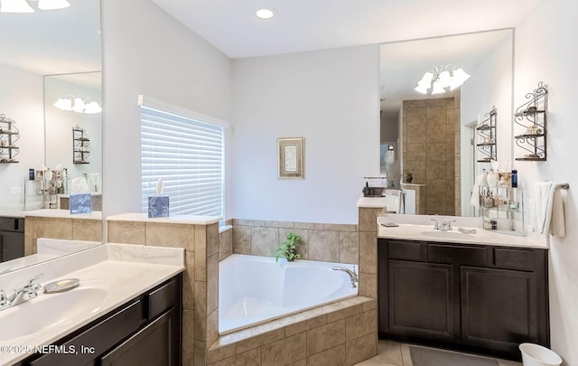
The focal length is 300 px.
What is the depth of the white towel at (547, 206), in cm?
201.8
